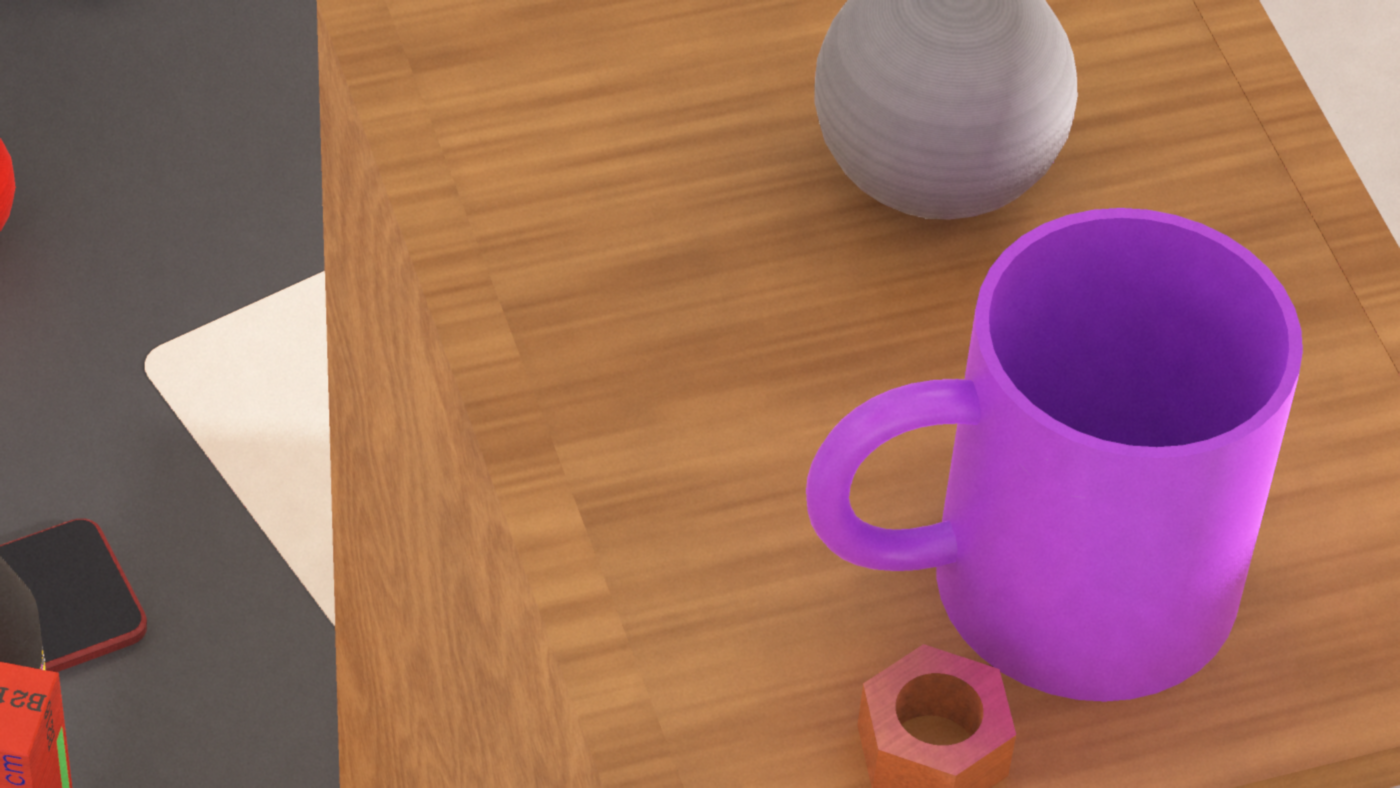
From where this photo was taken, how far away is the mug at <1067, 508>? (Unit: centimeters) 90.1 centimetres.
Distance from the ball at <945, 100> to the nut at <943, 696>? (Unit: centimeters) 15.3 centimetres.
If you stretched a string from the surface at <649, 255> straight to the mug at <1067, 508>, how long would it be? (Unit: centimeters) 17.4 centimetres.
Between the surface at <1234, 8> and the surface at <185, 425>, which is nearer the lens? The surface at <1234, 8>.
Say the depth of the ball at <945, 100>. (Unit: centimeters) 99.8 centimetres.
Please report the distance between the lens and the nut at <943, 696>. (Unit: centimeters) 94.1 centimetres.
